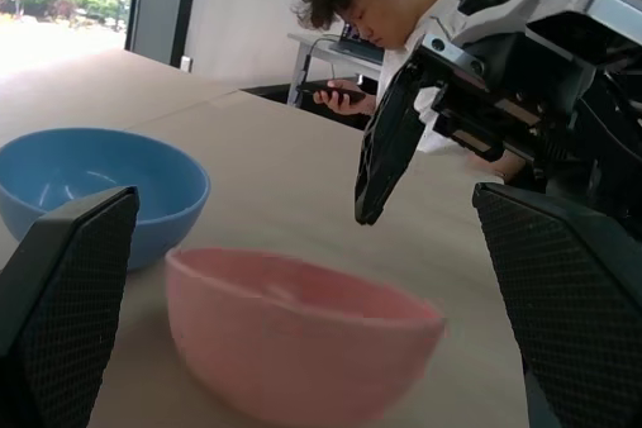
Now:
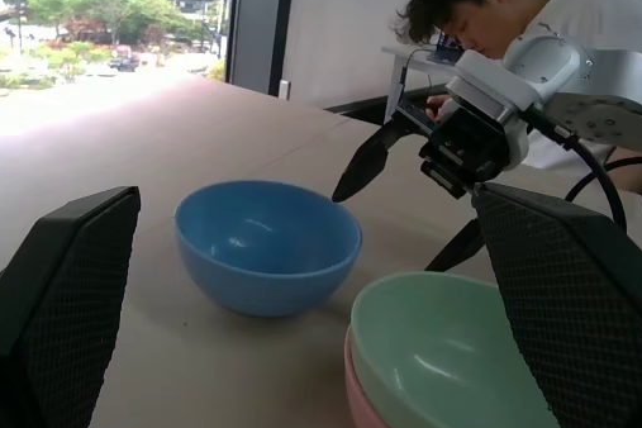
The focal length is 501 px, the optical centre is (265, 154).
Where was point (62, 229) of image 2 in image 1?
on the gripper
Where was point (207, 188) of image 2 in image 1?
[65, 137]
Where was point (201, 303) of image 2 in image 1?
hidden
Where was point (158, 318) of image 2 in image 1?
out of view
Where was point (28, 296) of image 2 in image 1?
on the gripper
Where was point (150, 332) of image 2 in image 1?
out of view
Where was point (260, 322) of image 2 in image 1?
hidden
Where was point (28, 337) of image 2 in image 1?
on the gripper
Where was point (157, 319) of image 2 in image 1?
out of view
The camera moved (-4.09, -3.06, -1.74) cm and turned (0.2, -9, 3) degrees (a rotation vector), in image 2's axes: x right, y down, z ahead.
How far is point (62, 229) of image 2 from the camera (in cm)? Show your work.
Same point in image 1: it moves with the camera, so can't triangulate
Depth ~ 7.4 cm
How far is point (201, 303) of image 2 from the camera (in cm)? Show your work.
Same point in image 1: hidden, so can't triangulate
Depth ~ 33.3 cm
